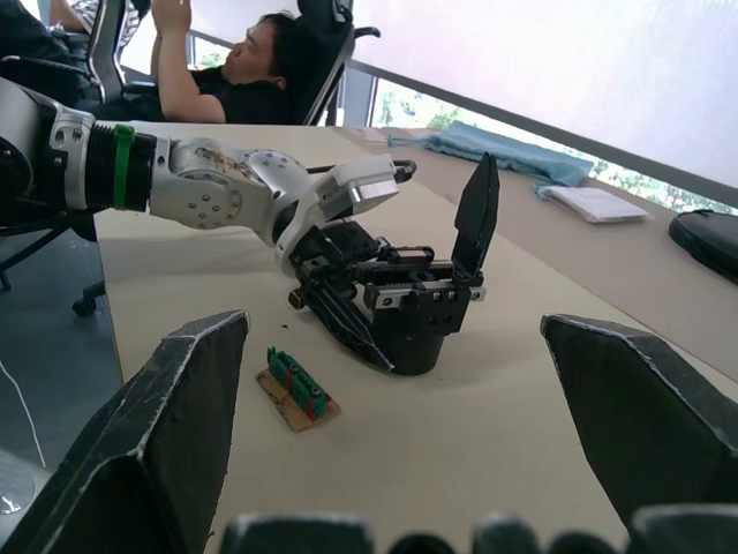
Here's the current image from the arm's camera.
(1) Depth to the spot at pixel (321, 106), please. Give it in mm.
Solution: roughly 1250 mm
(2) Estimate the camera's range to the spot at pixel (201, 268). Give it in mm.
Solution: roughly 358 mm
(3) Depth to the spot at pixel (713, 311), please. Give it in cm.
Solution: roughly 42.9 cm
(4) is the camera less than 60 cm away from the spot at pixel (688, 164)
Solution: no
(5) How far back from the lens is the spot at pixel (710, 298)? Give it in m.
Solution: roughly 0.453 m
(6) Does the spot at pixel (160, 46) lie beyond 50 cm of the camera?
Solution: yes
